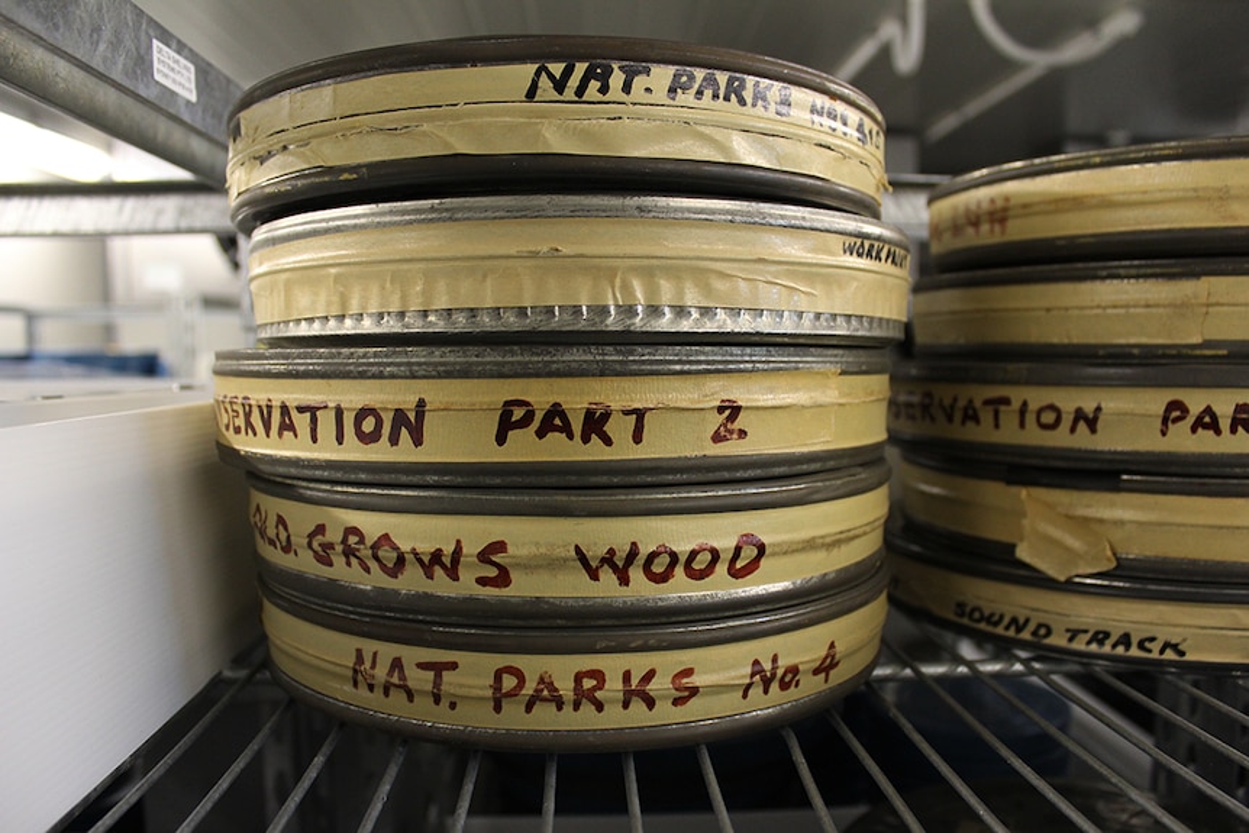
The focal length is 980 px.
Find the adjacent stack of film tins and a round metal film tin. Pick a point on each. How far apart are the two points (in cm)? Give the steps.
Adjacent stack of film tins: pixel (562, 386), depth ≈ 32.6 cm
Round metal film tin: pixel (551, 415), depth ≈ 32.7 cm
Offset in the image plane ≈ 1.0 cm
Depth offset = 32.7 - 32.6 = 0.1 cm
Straight-line distance = √(offset in the image plane² + depth offset²) = √(1.0² + 0.1²) = 1.0 cm
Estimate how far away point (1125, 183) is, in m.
0.409
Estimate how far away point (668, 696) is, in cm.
34.4
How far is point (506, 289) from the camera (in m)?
0.327
